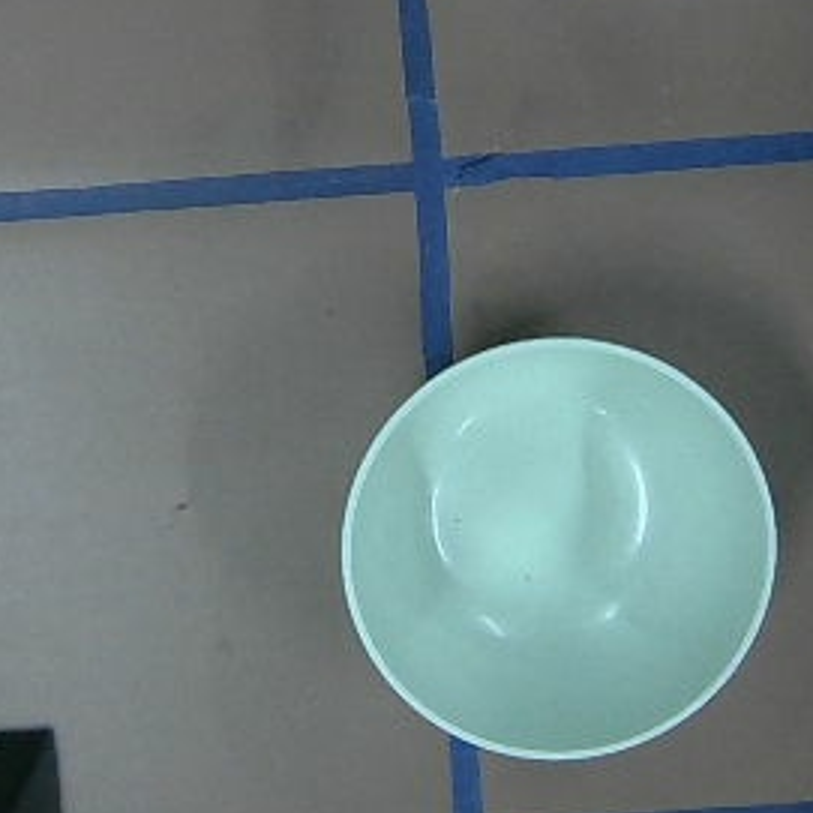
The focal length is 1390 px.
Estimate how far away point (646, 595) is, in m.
0.472
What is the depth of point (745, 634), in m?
0.435
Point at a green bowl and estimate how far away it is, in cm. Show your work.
Pixel: (556, 541)
Edges: (343, 549), (775, 549)
Span in pixels = 775 − 343 = 432 px
True span ≈ 13.5 cm
Depth = focal length × true span ÷ span in pixels = 1390 × 13.5 ÷ 432 = 43.4 cm
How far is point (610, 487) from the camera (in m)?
0.478
